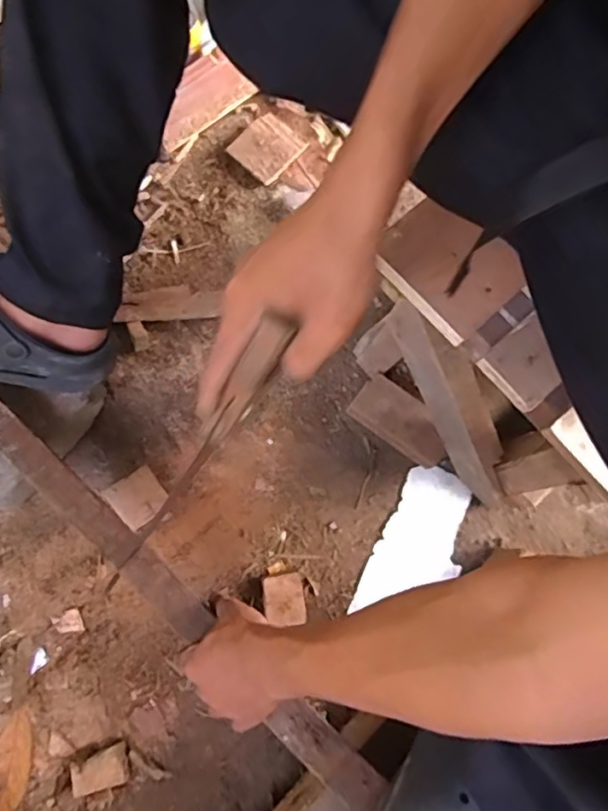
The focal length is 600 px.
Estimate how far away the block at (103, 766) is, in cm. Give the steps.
Edge pixels: (70, 779), (128, 761)
Actual span ≈ 6.3 cm
Span in the image = sqrt((128 - 70)^2 + (779 - 761)^2) = 61 px
Depth = focal length * actual span / span in the image = 600 * 6.3 / 61 = 62.0 cm
